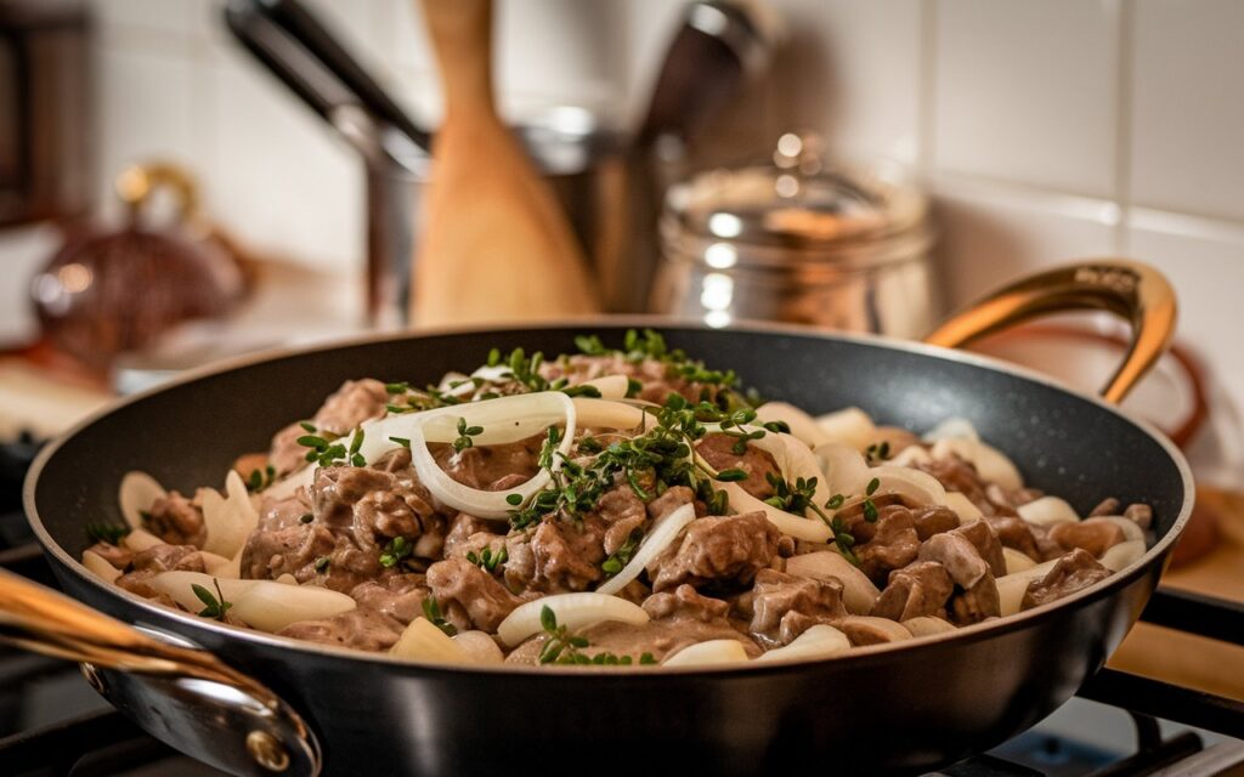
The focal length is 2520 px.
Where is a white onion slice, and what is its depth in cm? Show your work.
Position in the image: (255, 599)
Opposite edges: (148, 583), (352, 608)
Size in the image = sqrt((352 - 148)**2 + (608 - 583)**2) = 206 px
Actual size ~ 5.3 cm
Depth = focal length * actual size / size in the image = 2520 * 5.3 / 206 = 64.8 cm
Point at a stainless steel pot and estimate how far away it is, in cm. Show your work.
Position in the image: (797, 247)
Opposite edges: (661, 234), (929, 261)
Size in the image = sqrt((929 - 661)**2 + (261 - 234)**2) = 269 px
Actual size ~ 10.5 cm
Depth = focal length * actual size / size in the image = 2520 * 10.5 / 269 = 98.4 cm
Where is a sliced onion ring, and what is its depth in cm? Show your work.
Position in the image: (651, 548)
Opposite edges: (606, 593), (693, 505)
Size in the image = sqrt((693 - 606)**2 + (593 - 505)**2) = 124 px
Actual size ~ 3.1 cm
Depth = focal length * actual size / size in the image = 2520 * 3.1 / 124 = 63.0 cm
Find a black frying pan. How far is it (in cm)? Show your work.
Position in the image: (610, 705)
Opposite edges: (0, 627), (1185, 522)
Size in the image = sqrt((1185 - 0)**2 + (627 - 522)**2) = 1190 px
Actual size ~ 28.2 cm
Depth = focal length * actual size / size in the image = 2520 * 28.2 / 1190 = 59.7 cm
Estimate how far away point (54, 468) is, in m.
0.723
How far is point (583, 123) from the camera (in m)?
1.154
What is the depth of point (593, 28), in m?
1.185
